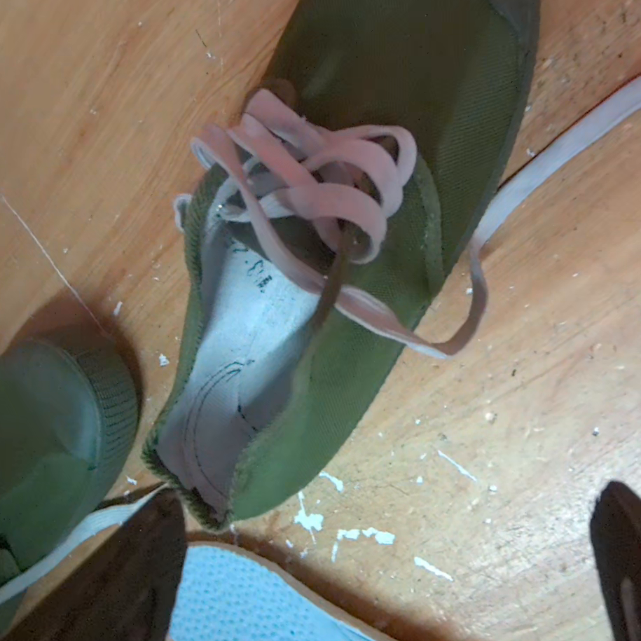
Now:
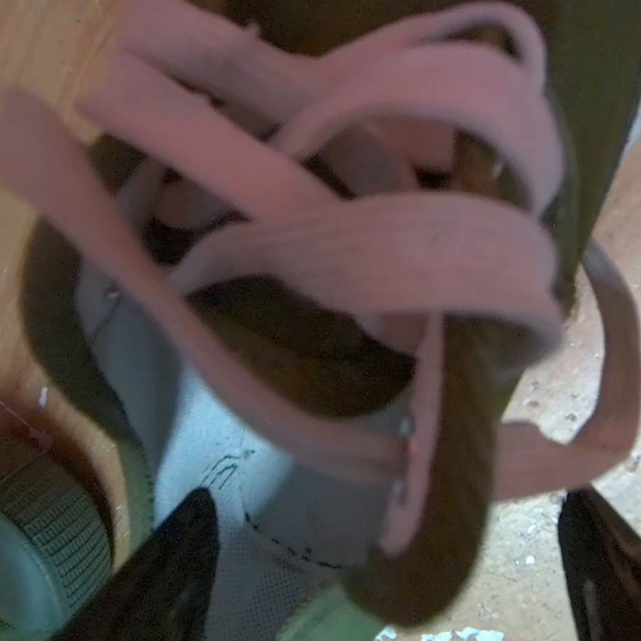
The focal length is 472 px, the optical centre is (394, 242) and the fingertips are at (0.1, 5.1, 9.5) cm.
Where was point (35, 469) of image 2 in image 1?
[106, 351]
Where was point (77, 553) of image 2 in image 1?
[121, 414]
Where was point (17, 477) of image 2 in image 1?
[93, 352]
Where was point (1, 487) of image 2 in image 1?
[83, 355]
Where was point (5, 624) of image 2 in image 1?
[63, 448]
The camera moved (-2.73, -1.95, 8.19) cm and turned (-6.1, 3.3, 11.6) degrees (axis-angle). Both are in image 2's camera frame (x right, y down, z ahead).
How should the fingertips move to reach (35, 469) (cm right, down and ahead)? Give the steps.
Match in image 1: (106, 351)
Lens distortion: small
Without the rotation = (106, 351) rotated by (6.1, -3.3, -11.6) degrees = (99, 361)
Disparity in y = 361 - 469 = -108 px
Pixels from centre = 361 - 242 = 119 px
Depth = (focal length * move down - pixels from centre * move ahead) / disparity = (472 * (-1.95) - 119 * 8.19) / (-108) = (-920.4 - 974.61) / (-108) = -1895.01 / (-108) = 17.5 cm
Right of the camera: about -13.3 cm
Down from the camera: about 7.9 cm
Offset = (right, down, depth) - fingertips = (-13.3, 7.9, 17.5) - (0.1, 5.1, 9.5) = (-13.4, 2.8, 8.0) cm
Between the fingers? no
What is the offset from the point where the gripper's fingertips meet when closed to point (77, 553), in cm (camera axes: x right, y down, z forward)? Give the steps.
Match in image 1: (121, 414)
Lens distortion: small
Without the rotation = (121, 414) rotated by (6.1, -3.3, -11.6) degrees = (131, 417)
Disparity in y = 417 - 553 = -136 px
Pixels from centre = 417 - 242 = 175 px
Depth = (focal length * move down - pixels from centre * move ahead) / disparity = (472 * (-1.95) - 175 * 8.19) / (-136) = (-920.4 - 1433.25) / (-136) = -2353.65 / (-136) = 17.3 cm
Right of the camera: about -11.6 cm
Down from the camera: about 10.7 cm
Offset = (right, down, depth) - fingertips = (-11.6, 10.7, 17.3) - (0.1, 5.1, 9.5) = (-11.7, 5.6, 7.8) cm
Between the fingers? no
